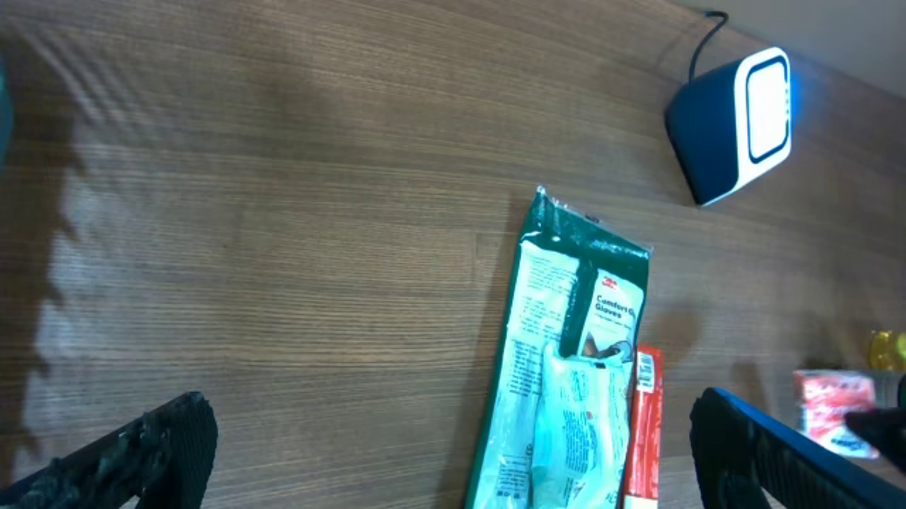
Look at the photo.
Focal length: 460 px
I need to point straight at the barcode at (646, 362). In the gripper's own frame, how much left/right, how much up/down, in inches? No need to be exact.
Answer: 6 in right, 7 in down
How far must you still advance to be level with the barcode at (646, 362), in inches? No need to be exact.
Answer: about 10 in
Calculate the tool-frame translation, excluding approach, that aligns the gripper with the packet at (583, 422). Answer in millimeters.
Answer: 87 mm right, 166 mm down
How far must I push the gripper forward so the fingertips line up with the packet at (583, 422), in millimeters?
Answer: about 159 mm
